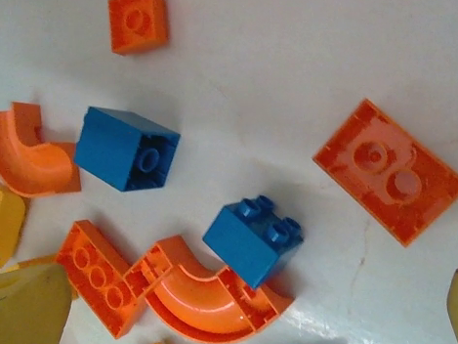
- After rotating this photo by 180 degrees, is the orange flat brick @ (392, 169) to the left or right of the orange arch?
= left
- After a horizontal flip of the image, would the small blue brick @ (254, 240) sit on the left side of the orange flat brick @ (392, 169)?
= no
